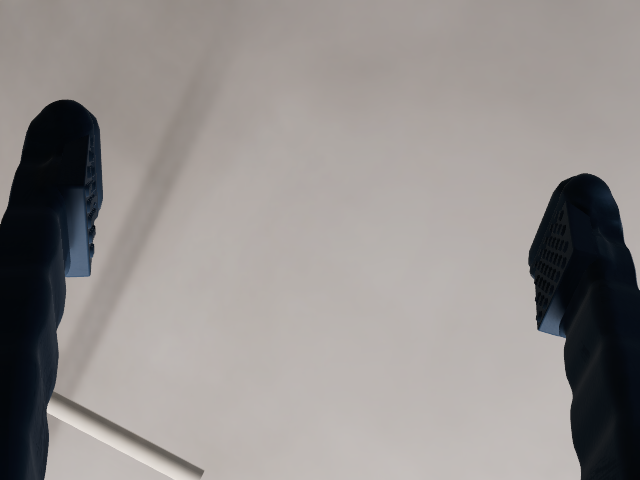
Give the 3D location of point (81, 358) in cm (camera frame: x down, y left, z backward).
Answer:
(14.4, 29.0, -74.4)

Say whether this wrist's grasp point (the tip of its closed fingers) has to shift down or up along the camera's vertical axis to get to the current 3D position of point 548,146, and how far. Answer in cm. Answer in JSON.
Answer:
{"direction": "up", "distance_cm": 6.8}

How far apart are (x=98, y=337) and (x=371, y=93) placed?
16.97 inches

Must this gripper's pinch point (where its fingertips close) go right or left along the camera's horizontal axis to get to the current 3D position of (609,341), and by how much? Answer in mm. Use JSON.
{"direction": "right", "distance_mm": 54}

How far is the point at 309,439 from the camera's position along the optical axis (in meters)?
0.634

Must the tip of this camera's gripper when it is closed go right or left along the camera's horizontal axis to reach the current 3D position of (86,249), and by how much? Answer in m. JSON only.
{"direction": "left", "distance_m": 0.056}

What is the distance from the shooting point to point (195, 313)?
2.239 feet

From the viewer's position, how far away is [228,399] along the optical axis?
0.669m

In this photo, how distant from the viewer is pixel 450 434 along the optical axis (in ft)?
1.903

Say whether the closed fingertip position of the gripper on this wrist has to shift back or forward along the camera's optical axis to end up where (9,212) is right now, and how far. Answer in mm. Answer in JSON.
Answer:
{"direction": "back", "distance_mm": 53}

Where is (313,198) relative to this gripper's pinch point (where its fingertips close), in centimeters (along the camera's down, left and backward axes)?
(-2.7, 0.9, -45.1)

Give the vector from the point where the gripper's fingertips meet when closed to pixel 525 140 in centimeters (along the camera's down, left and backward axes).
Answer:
(-7.4, -18.3, -37.3)

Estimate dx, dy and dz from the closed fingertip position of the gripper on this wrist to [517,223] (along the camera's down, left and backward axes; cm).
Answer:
(0.0, -17.7, -37.7)

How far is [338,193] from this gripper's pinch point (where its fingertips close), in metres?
0.442

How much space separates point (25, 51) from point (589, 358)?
81.2cm

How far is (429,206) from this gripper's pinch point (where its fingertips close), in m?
0.420

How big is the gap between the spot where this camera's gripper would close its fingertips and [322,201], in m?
0.448

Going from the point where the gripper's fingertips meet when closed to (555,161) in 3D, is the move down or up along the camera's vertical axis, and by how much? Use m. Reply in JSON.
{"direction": "up", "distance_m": 0.054}

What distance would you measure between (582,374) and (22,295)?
110 mm

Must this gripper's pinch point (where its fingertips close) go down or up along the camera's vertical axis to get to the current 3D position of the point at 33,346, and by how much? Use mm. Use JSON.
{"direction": "down", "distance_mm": 32}
